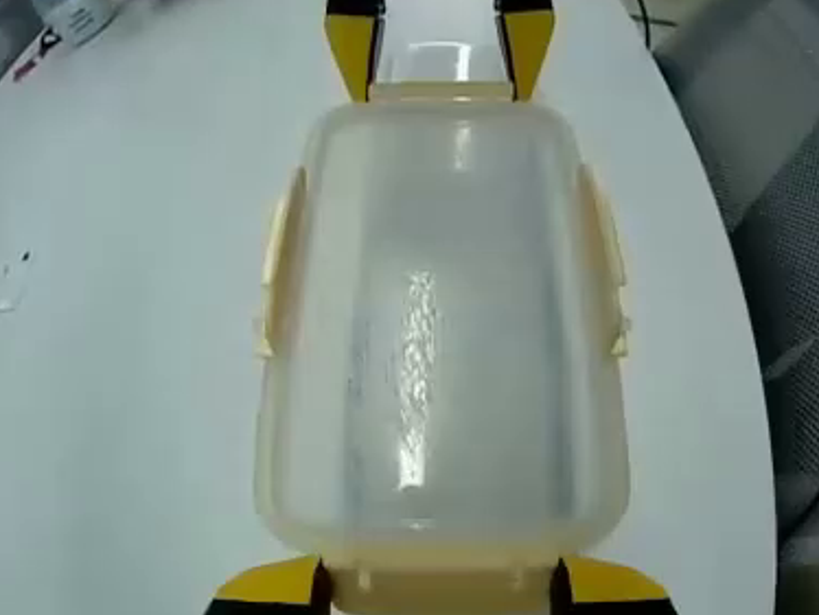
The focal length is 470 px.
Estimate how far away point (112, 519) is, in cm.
21.3
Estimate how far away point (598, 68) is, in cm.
34.0
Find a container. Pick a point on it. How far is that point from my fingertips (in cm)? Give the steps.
Where the fingertips would meet: at (452, 524), depth: about 12.4 cm
Container: at (443, 432), depth: about 13.2 cm
Ahead = object depth - fingertip depth = 13.2 - 12.4 = 0.8 cm
Right of the fingertips: about -0.3 cm
Down from the fingertips: about -2.5 cm
Straight-line distance = sqrt(ahead^2 + right^2 + down^2) = sqrt(0.8^2 + (-0.3)^2 + (-2.5)^2) = 2.6 cm
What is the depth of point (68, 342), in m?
0.257
